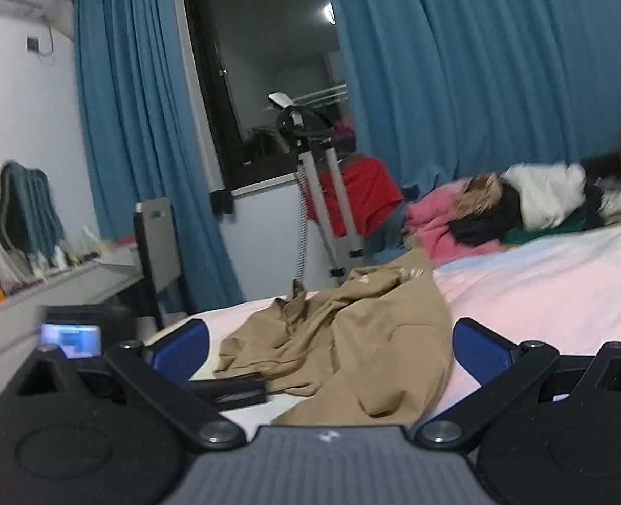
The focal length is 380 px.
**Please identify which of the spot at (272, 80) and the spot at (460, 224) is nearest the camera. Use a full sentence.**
The nearer to the camera, of the spot at (272, 80) and the spot at (460, 224), is the spot at (460, 224).

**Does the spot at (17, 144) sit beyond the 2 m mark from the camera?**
no

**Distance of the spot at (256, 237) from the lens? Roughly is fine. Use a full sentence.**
From the look of it, the spot at (256, 237) is 1.8 m from the camera.

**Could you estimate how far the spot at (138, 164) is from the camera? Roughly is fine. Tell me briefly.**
The spot at (138, 164) is at a depth of 1.8 m.

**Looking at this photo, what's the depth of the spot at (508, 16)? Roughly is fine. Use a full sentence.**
The camera is separated from the spot at (508, 16) by 1.2 m.

